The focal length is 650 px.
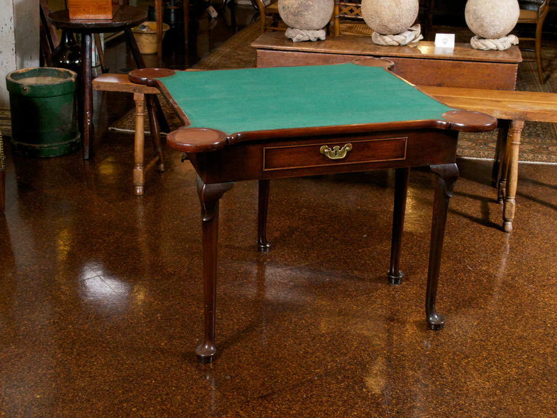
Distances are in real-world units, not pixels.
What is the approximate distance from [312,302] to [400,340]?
40 centimetres

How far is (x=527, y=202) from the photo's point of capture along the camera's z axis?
11.8ft

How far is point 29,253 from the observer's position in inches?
115

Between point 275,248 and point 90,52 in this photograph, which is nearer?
point 275,248

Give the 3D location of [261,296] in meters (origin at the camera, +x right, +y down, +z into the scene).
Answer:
(-0.07, 0.36, 2.65)

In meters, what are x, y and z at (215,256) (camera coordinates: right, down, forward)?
(-0.20, 0.15, 2.11)

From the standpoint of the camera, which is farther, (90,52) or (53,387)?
(90,52)

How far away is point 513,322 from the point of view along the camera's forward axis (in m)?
2.52

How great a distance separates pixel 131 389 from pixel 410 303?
116 centimetres

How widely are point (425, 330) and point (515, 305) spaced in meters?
0.44

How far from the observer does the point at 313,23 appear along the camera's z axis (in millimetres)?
3877

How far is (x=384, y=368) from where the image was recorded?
7.35 feet

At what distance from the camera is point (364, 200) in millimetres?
3575

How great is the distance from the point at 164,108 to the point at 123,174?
4.14 feet

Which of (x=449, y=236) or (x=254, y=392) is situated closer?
(x=254, y=392)

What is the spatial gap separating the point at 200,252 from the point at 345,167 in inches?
42.7

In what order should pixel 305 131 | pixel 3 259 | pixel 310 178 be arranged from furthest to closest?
pixel 310 178, pixel 3 259, pixel 305 131

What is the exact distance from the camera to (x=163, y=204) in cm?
347

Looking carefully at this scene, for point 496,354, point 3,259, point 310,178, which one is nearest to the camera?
point 496,354

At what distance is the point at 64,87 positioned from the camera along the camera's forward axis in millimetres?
3895

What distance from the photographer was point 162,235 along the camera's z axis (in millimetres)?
3132

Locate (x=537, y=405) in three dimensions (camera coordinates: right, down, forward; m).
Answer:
(0.83, 0.63, 2.08)

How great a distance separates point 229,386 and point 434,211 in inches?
36.4
